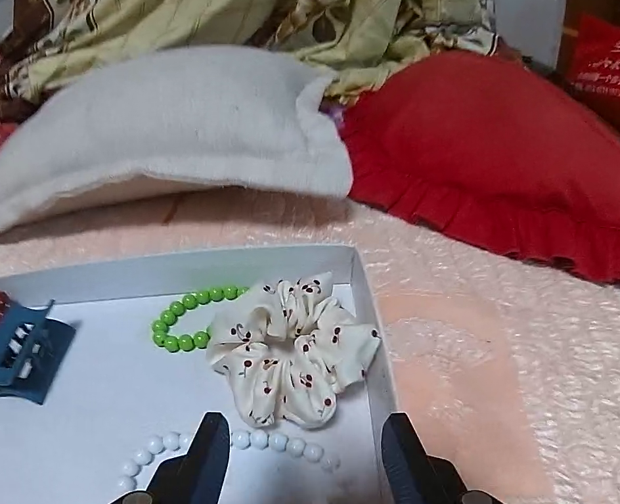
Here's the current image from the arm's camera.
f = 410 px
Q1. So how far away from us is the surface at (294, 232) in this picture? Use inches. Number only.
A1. 12.5

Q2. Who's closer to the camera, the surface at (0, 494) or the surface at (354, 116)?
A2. surface at (0, 494)

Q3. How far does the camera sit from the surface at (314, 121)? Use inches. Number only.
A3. 12.8

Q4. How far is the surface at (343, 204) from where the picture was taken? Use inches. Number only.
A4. 13.6

